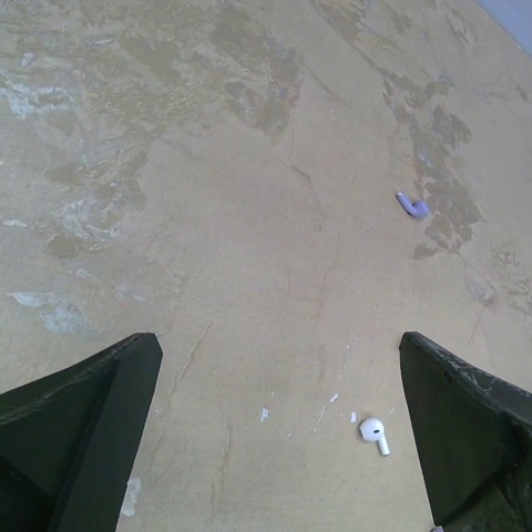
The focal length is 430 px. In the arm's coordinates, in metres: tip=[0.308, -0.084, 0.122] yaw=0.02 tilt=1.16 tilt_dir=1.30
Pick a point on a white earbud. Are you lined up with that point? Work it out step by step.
White earbud: pixel (371, 427)
Where the gripper would land if lowered straight down: (171, 354)
Offset right in the picture ≈ 0.143 m
Offset up in the picture ≈ -0.046 m
Picture right, in the arm's axes = (cos(yaw), sin(yaw)) = (cos(0.02), sin(0.02)) = (1.000, 0.020)
Picture up, in the arm's axes = (-sin(yaw), cos(yaw)) = (-0.020, 1.000)
Move = offset right × picture right + offset up × picture up = 0.143 × (1.000, 0.020) + (-0.046) × (-0.020, 1.000) = (0.144, -0.043) m
Target = tip + move = (0.308, -0.084) + (0.144, -0.043) = (0.452, -0.127) m
Distance to move = √(0.144² + (-0.043)²) = 0.150 m
Lined up (within 0.02 m)? 0.150 ≥ 0.02, so no
